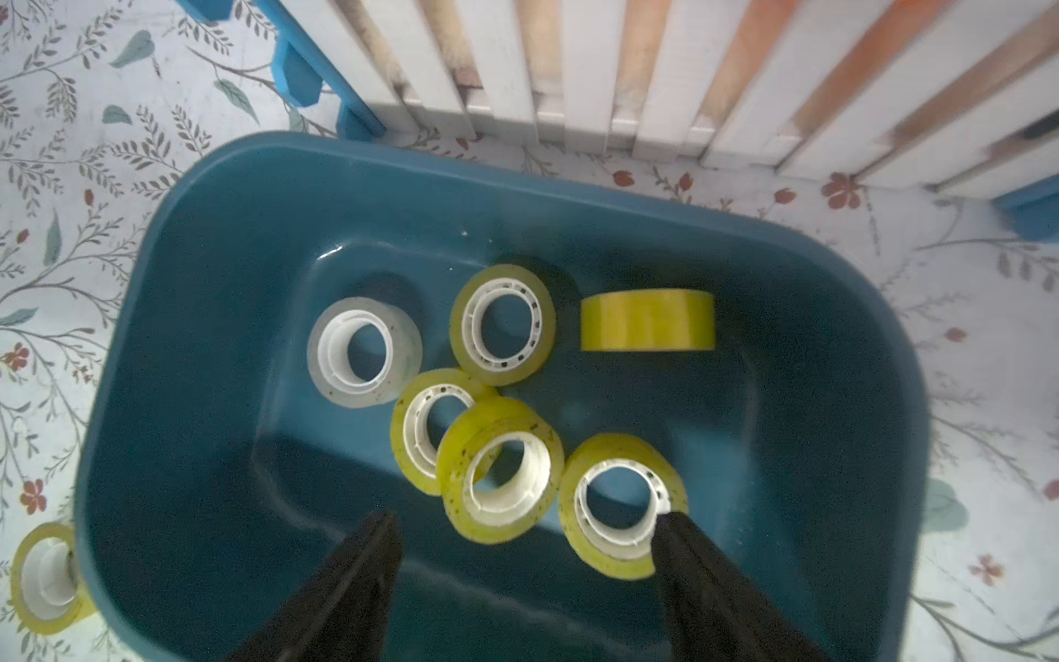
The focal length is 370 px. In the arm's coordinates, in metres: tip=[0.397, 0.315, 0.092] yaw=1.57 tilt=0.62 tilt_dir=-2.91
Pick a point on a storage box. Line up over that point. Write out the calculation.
Storage box: at (219, 298)
Spot straight below the gripper: (548, 480)
Offset right in the picture ≈ -0.135 m
Offset up in the picture ≈ 0.067 m
Picture right, in the arm's axes = (cos(yaw), sin(yaw)) = (cos(1.57), sin(1.57)) = (0.001, 1.000)
Picture up, in the arm's axes = (-sin(yaw), cos(yaw)) = (-1.000, 0.001)
Move = offset right * picture right + offset up * picture up = -0.135 * (0.001, 1.000) + 0.067 * (-1.000, 0.001) = (-0.067, -0.135) m
Target = tip + move = (0.397, 0.315) + (-0.067, -0.135) = (0.330, 0.180) m
Distance to move = sqrt((-0.067)^2 + (-0.135)^2) = 0.151 m
Lined up before moving (within 0.02 m)? 0.151 >= 0.02, so no
